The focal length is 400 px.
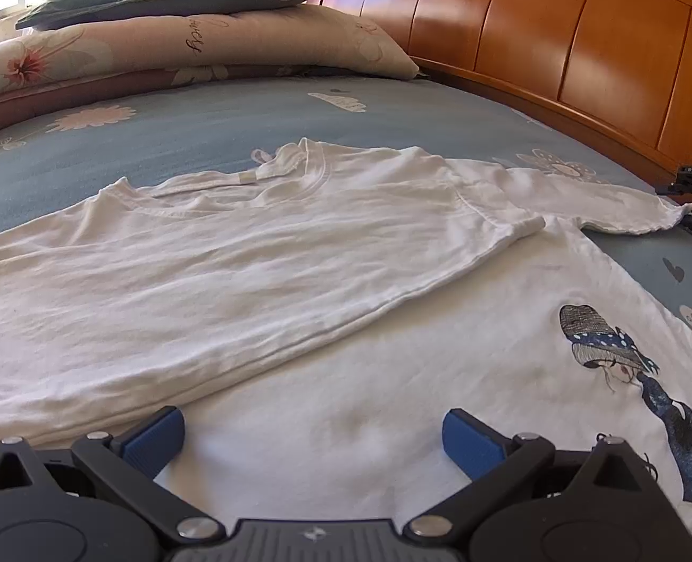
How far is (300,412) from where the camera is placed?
0.147m

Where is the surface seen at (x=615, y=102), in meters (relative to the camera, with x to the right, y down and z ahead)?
(0.593, -0.401, 0.653)

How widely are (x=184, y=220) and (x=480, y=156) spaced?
0.371 metres

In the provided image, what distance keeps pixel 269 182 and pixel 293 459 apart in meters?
0.237

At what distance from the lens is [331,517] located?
114mm

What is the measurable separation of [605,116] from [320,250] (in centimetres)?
82.1

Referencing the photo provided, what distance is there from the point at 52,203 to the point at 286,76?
2.291ft

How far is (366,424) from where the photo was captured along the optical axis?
147mm

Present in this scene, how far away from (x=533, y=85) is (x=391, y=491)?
3.232 feet

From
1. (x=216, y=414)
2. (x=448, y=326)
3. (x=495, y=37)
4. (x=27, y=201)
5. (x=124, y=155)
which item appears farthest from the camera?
(x=495, y=37)

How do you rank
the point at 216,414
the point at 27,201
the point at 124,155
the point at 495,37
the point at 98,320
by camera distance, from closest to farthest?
the point at 216,414 → the point at 98,320 → the point at 27,201 → the point at 124,155 → the point at 495,37

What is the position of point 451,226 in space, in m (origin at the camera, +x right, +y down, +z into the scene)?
(0.076, -0.039, 0.275)

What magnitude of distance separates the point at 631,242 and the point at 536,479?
0.388 meters

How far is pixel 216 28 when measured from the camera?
640mm

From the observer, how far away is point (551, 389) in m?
0.171

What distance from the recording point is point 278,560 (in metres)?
0.049

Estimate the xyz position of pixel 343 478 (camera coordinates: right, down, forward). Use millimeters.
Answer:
(0, 69, 127)

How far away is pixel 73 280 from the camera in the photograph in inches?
7.13

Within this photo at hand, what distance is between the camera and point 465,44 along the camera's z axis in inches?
36.26

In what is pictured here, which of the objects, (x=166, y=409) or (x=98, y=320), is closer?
(x=166, y=409)

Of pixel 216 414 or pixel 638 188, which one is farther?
pixel 638 188

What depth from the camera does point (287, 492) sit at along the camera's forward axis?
119mm

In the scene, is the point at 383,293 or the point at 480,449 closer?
the point at 480,449
